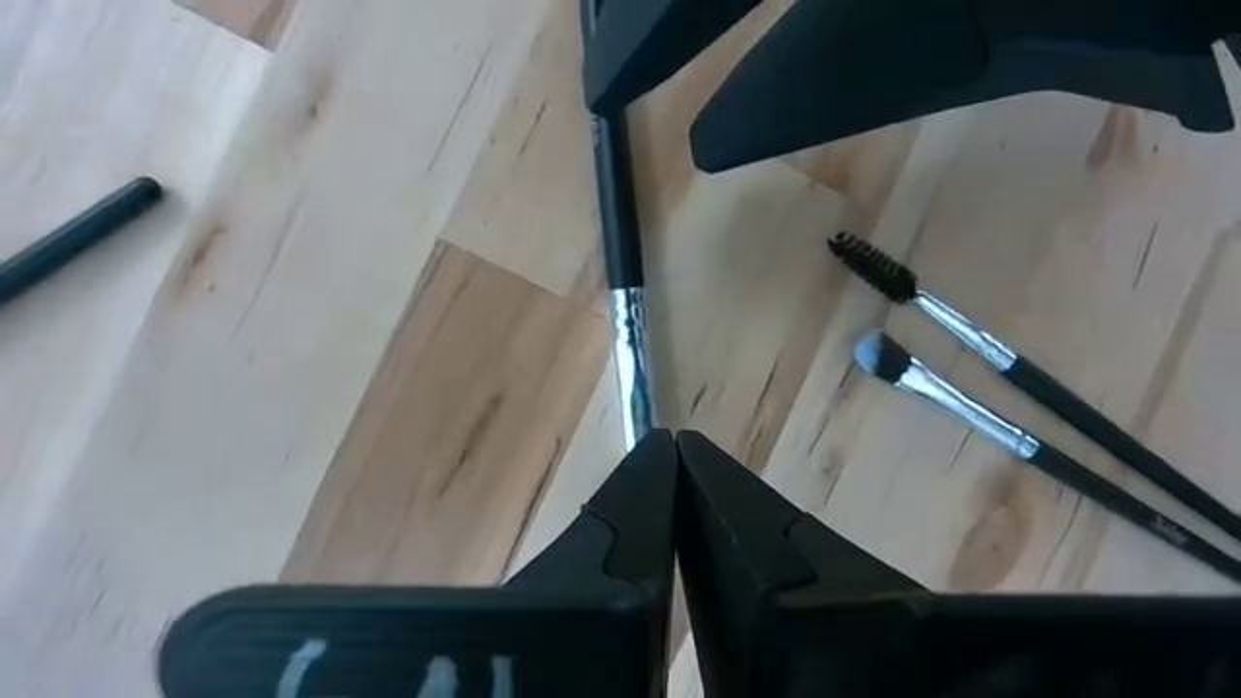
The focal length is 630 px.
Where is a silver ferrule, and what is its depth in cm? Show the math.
Position in the image: (993, 349)
Endpoints: (918, 297), (1011, 363)
Size in pixels = √((1011 - 918)² + (363 - 297)²) = 114 px
Actual size ≈ 2.9 cm
Depth = focal length · actual size / size in pixels = 630 · 2.9 / 114 = 16.0 cm
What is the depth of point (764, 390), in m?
0.145
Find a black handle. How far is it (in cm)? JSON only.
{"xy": [1075, 475], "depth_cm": 15.7}
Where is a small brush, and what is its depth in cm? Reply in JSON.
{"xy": [881, 357], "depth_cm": 14.5}
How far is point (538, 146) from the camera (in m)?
0.133
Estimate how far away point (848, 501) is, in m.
0.150
